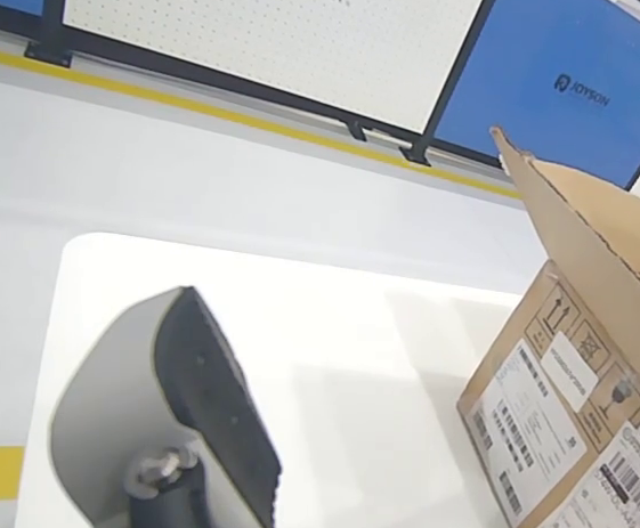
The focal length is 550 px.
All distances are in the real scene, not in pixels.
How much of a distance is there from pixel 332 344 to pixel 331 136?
2.156 m

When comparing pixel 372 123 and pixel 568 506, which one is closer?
pixel 568 506

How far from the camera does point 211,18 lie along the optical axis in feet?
7.312

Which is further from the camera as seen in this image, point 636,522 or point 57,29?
point 57,29

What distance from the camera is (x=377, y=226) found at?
204.1cm

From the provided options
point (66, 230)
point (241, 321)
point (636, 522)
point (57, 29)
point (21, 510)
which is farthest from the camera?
point (57, 29)

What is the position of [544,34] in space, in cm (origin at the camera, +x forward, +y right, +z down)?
(242.7, 101.6, -108.2)

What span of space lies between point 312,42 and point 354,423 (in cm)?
216.9

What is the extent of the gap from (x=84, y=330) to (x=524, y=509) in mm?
320

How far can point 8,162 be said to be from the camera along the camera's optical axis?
1.674 metres

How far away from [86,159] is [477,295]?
149.9 cm

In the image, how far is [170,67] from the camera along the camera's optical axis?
2.310 metres

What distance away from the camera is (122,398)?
0.092 meters

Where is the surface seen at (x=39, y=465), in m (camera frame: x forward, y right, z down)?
(0.322, -0.145, 0.106)

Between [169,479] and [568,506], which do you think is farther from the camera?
[568,506]

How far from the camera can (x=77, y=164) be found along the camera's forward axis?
1768mm

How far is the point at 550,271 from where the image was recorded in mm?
354

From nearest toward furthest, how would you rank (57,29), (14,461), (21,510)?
(21,510)
(14,461)
(57,29)

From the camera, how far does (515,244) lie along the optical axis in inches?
91.07

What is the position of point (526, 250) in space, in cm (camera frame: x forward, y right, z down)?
(231.7, 90.1, -7.0)

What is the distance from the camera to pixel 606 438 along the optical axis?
285 mm

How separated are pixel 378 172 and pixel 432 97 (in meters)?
0.486

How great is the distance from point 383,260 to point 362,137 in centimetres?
94.3
